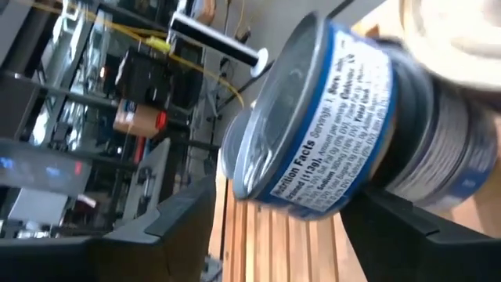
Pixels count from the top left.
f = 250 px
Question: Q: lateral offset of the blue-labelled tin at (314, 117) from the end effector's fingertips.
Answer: Best guess: 0.8 cm to the right.

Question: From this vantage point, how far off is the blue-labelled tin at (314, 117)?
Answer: Its depth is about 7.9 cm.

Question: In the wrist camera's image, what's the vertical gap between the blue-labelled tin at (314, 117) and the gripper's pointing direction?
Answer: Shift 3.5 cm up to line up.

